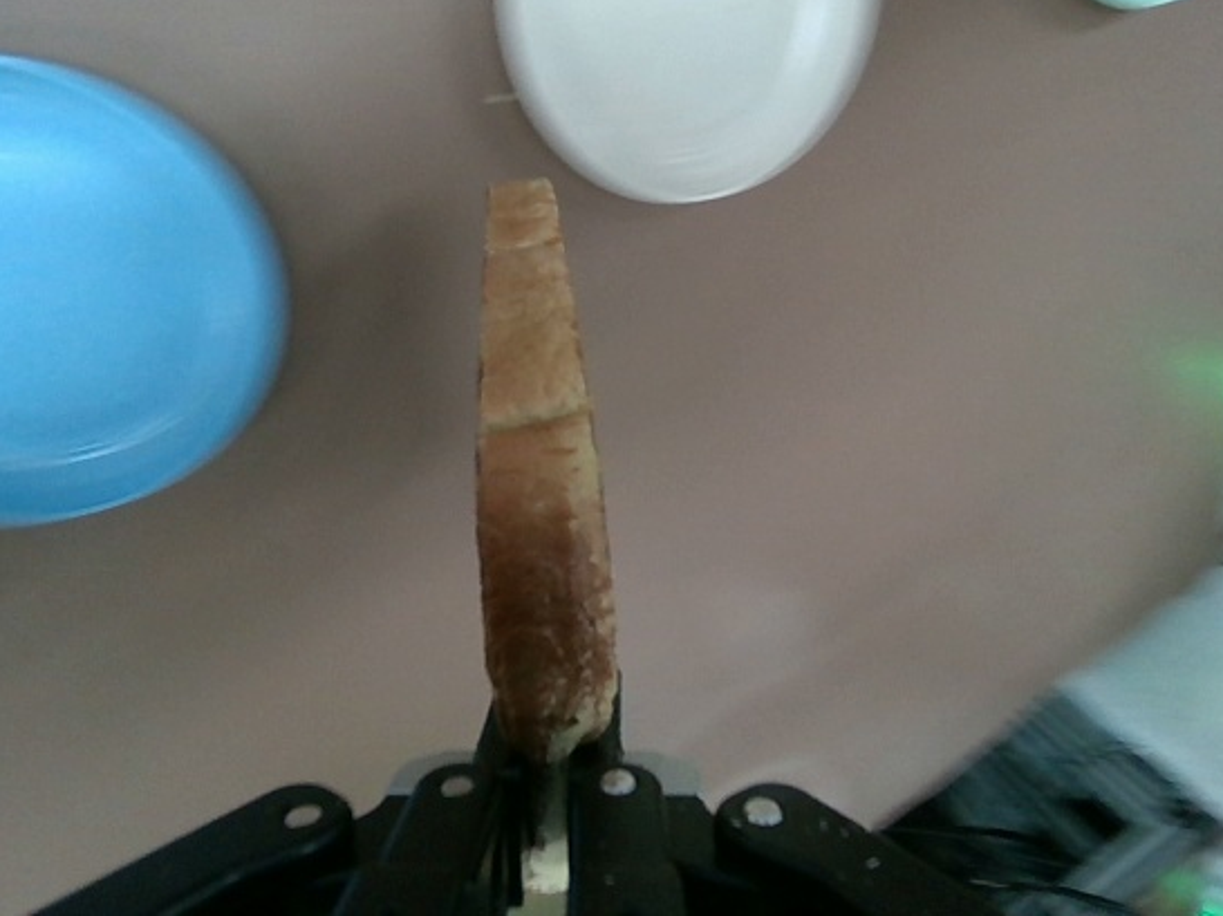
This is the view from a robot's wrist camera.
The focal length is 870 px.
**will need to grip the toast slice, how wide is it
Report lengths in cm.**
1.7

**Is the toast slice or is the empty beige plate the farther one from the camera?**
empty beige plate

